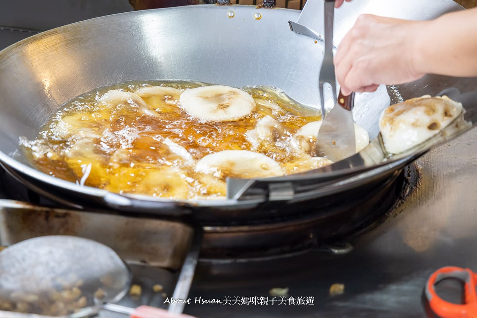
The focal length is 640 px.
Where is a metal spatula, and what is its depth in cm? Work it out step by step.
Pixel: (338, 131)
Opposite edges: (331, 160), (346, 96)
Apparent size = √((346 - 331)² + (160 - 96)²) = 66 px
True size ≈ 8.7 cm
Distance = focal length · true size / apparent size = 640 · 8.7 / 66 = 84.4 cm
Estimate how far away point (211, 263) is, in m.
0.695
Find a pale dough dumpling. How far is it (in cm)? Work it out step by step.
Pixel: (238, 164)
Opposite edges: (197, 162), (280, 167)
Apparent size = √((280 - 197)² + (167 - 162)²) = 83 px
True size ≈ 10.4 cm
Distance = focal length · true size / apparent size = 640 · 10.4 / 83 = 80.2 cm
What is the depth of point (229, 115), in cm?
93.1
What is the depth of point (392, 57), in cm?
68.6
